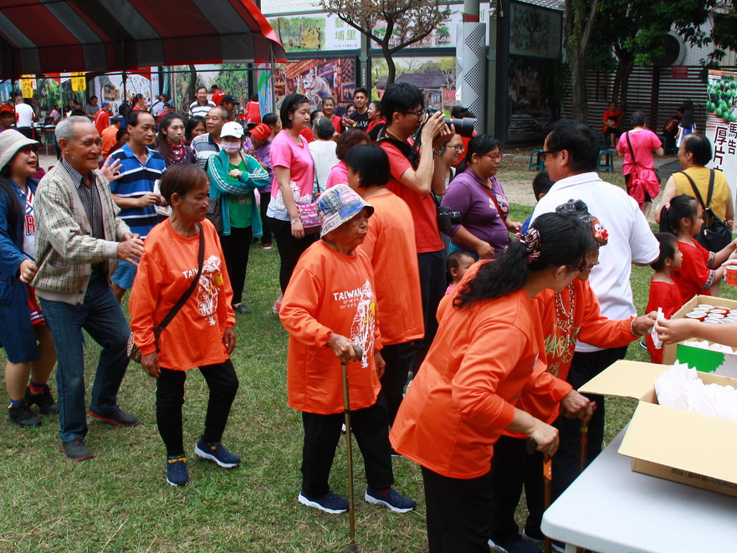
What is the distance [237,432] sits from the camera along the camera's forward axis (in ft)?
14.6

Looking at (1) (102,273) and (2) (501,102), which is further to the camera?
(2) (501,102)

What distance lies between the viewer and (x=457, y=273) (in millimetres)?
4654

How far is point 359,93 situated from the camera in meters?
12.1

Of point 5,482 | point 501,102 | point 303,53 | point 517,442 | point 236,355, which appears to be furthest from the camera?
point 303,53

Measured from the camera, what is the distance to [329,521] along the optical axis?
11.4 ft

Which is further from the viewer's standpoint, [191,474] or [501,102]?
[501,102]

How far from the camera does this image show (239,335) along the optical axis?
6.21 meters

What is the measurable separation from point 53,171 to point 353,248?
1.87 m

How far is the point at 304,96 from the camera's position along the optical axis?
651 cm

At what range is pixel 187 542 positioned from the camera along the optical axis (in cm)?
330

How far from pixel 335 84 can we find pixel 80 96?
29.2 ft

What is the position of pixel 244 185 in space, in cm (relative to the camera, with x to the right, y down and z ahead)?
(-112, -82, 641)

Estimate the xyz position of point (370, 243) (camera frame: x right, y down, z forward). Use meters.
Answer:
(0.01, -0.16, 3.58)

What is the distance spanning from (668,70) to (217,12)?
18.9 m

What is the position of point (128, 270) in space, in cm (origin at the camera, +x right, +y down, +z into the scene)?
(-199, -5, 583)

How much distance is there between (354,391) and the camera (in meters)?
3.33

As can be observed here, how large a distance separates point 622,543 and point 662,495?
0.36 meters

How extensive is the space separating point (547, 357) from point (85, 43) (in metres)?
9.81

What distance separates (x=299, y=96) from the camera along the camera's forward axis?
6.20 meters

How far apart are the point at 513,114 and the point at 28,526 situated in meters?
21.9

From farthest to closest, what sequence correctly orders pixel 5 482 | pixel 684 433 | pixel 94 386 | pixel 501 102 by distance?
1. pixel 501 102
2. pixel 94 386
3. pixel 5 482
4. pixel 684 433

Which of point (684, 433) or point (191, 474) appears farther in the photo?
point (191, 474)
